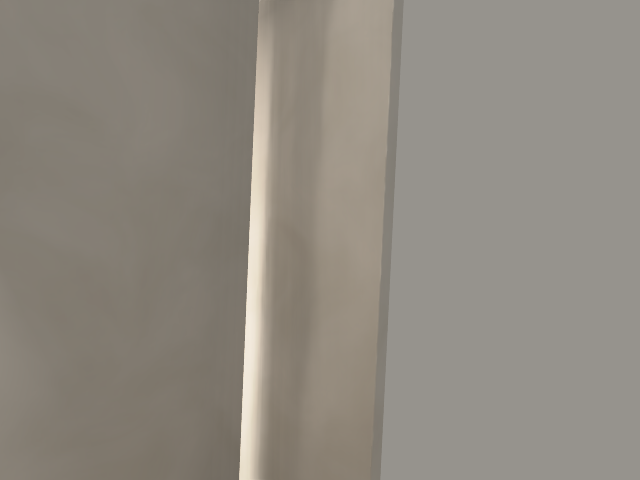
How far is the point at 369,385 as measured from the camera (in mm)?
1224

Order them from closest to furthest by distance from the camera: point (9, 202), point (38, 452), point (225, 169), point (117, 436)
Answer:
point (9, 202) < point (38, 452) < point (117, 436) < point (225, 169)

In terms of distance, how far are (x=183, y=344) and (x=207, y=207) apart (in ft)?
1.479

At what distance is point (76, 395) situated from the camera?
3.737ft

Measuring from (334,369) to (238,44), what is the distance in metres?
1.135

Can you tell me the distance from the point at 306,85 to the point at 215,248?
2.085ft

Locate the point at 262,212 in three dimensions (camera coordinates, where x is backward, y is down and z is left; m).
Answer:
(-1.597, -0.105, 0.219)

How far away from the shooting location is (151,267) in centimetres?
126.8

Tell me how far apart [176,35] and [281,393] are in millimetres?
1232

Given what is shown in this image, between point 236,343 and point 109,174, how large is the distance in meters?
0.703

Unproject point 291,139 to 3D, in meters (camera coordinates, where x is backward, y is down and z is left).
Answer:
(-1.486, -0.355, 0.101)

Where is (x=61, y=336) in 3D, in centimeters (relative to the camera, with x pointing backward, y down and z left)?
(-110.7, 25.4, 68.1)

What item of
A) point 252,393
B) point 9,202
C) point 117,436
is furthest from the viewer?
point 252,393

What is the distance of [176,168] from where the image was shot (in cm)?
130.9

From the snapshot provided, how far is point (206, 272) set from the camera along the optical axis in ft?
4.594

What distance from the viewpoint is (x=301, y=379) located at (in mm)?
1429

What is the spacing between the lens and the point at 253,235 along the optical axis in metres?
1.635

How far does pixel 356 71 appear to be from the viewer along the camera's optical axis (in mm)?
1278

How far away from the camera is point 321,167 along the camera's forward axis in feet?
4.520

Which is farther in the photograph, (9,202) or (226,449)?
(226,449)

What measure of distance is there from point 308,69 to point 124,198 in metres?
0.731

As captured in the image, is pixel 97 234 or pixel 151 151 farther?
pixel 151 151
